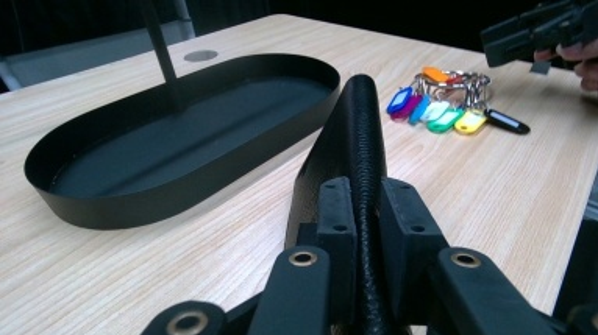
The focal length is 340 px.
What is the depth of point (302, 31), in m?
0.60
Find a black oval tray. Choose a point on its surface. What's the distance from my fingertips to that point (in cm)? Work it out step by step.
Where the fingertips would meet: at (360, 209), depth: about 11.4 cm
Black oval tray: at (141, 158), depth: about 30.5 cm
Forward = object depth - fingertip depth = 30.5 - 11.4 = 19.1 cm
Right of the fingertips: about -18.1 cm
Down from the fingertips: about -3.4 cm
Total distance = sqrt(forward^2 + right^2 + down^2) = sqrt(19.1^2 + (-18.1)^2 + (-3.4)^2) = 26.5 cm
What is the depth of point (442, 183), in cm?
27.4
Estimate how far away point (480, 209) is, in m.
0.25
